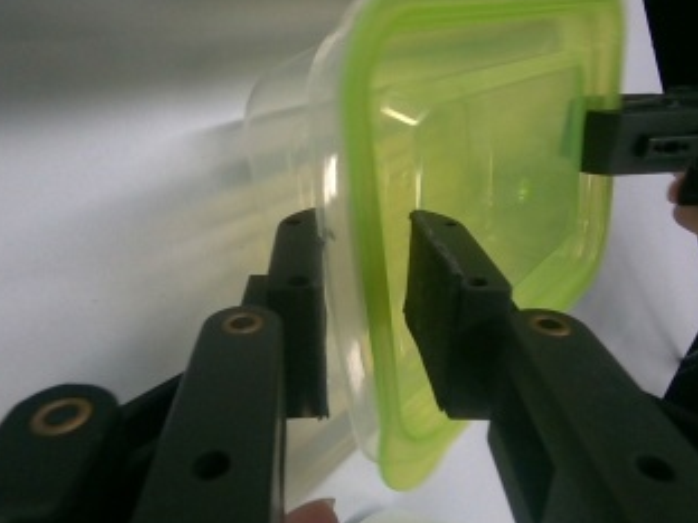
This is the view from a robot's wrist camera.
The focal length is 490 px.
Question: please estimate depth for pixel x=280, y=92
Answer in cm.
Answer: 15.3 centimetres

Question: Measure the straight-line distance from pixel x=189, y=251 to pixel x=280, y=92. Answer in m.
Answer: 0.060 metres

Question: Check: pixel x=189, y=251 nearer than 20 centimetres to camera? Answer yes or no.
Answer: Yes

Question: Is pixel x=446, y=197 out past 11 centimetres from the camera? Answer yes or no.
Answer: Yes

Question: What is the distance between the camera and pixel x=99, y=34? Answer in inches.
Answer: 4.7 inches

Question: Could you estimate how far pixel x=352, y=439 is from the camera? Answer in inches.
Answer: 6.4 inches

